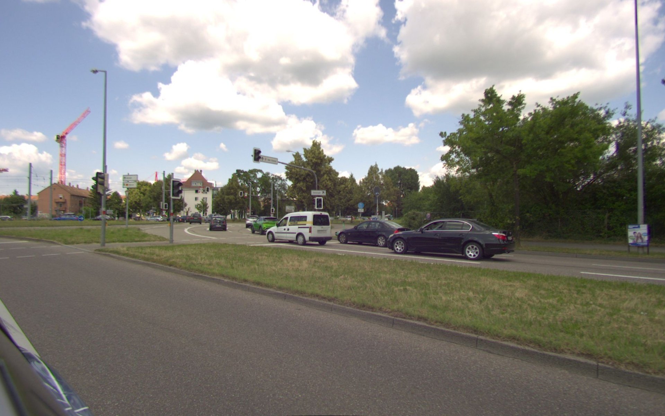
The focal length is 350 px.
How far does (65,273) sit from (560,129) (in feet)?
65.0

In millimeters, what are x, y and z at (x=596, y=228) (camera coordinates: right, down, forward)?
(14932, 1172, 19132)

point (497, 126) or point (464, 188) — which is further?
point (464, 188)

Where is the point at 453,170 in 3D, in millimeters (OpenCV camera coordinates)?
(8650, -2427, 23707)

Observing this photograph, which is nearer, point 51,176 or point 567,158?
point 567,158

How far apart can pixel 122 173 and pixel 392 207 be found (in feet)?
115

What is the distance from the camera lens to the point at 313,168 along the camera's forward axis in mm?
41968

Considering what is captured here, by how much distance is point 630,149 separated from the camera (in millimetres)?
18525

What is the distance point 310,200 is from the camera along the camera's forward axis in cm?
3994

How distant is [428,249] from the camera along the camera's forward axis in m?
13.2

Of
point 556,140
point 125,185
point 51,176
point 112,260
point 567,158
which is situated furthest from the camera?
point 51,176

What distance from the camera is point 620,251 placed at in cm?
1522

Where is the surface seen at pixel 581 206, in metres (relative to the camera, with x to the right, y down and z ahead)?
(14.77, -0.01, 20.11)

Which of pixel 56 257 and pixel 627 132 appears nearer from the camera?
pixel 56 257

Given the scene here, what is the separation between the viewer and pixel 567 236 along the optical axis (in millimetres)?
20049

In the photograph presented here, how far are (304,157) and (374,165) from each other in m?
15.9

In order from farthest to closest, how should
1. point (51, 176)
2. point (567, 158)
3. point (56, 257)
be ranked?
1. point (51, 176)
2. point (567, 158)
3. point (56, 257)

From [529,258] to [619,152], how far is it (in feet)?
37.3

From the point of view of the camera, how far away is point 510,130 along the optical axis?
56.6 ft

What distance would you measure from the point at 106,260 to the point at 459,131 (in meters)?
19.3

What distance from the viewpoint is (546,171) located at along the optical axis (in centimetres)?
1669

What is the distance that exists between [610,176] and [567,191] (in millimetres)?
2083

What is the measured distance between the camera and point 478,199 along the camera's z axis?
854 inches
